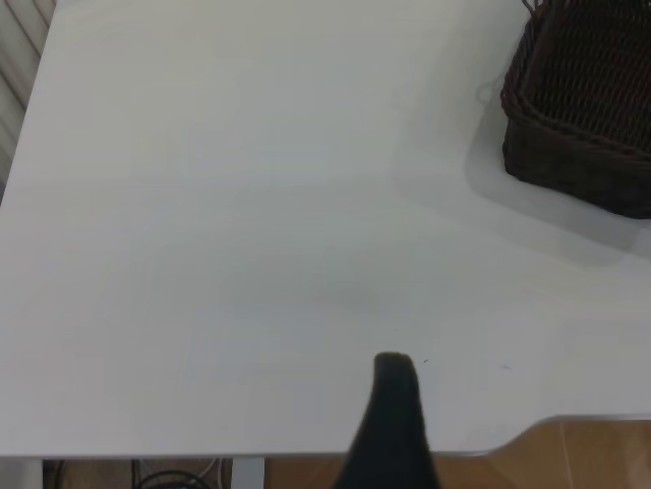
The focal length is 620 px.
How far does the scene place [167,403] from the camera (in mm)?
473

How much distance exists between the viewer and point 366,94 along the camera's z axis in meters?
0.598

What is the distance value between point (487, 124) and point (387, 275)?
7.14 inches

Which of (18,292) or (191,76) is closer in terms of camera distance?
(18,292)

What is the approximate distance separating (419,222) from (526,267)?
3.75 inches

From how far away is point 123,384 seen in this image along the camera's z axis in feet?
1.572

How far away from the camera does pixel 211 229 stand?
1.762ft

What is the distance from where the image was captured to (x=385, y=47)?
2.044ft

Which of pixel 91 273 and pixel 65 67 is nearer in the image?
pixel 91 273

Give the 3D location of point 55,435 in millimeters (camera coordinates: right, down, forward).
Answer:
(-204, 135, 464)

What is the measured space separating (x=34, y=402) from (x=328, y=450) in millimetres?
224

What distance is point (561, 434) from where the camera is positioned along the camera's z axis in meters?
1.121

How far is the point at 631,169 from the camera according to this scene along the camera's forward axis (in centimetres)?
46.2

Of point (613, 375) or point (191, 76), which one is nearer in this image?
point (613, 375)

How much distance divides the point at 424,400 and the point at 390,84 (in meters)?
0.305

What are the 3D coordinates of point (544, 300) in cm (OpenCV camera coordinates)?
(17.1, 3.9, 50.4)

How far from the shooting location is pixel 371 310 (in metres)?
0.503

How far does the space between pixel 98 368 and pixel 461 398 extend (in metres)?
0.279

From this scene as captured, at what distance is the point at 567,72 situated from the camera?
592 mm

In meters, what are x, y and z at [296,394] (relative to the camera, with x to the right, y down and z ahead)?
(-0.027, 0.109, 0.474)

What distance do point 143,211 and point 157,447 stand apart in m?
0.202
